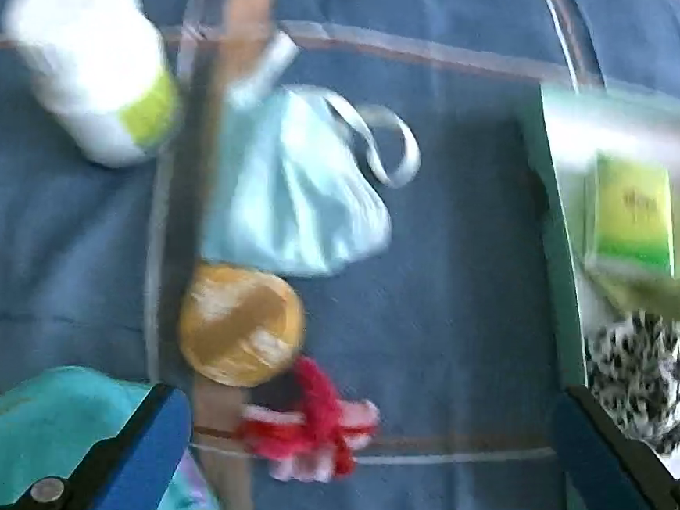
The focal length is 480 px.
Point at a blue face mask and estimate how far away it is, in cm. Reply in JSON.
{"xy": [292, 206], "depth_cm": 19.8}
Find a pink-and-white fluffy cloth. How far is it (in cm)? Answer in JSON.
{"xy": [310, 446], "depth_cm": 17.5}
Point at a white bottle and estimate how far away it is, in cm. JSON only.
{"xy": [93, 54], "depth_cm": 14.6}
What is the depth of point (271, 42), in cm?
24.3
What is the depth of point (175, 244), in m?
0.21
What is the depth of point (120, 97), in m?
0.17
